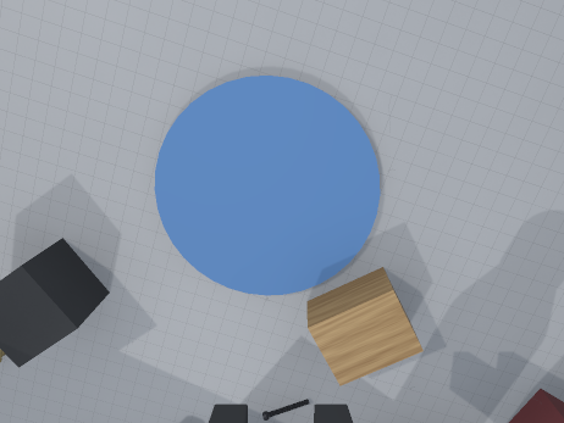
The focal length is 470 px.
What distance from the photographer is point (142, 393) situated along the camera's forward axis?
249 millimetres

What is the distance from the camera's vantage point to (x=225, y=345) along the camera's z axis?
0.24m

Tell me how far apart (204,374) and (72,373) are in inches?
2.74

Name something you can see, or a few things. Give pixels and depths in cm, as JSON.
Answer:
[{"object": "bolt", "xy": [283, 410], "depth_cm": 24.4}, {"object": "cube", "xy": [39, 302], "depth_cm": 19.7}, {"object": "block", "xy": [361, 327], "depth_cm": 20.4}, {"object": "coaster", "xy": [267, 185], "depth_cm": 21.1}]

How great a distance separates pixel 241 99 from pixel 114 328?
13.3 centimetres

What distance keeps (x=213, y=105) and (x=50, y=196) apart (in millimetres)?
90

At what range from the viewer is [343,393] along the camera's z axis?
24.4cm

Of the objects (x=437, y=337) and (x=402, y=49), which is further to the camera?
(x=437, y=337)

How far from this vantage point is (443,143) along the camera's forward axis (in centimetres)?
20.6

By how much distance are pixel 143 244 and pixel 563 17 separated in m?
0.21

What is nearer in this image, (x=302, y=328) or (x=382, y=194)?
(x=382, y=194)

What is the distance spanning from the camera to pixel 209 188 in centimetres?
21.2

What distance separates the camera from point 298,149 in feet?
0.68

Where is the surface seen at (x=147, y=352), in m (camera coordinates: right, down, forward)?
(-0.070, 0.073, 0.242)

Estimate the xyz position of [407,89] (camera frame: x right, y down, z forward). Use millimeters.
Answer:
(54, -53, 201)

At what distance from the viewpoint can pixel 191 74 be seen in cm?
20.3

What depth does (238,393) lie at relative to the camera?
0.25 meters

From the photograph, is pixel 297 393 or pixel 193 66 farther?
pixel 297 393
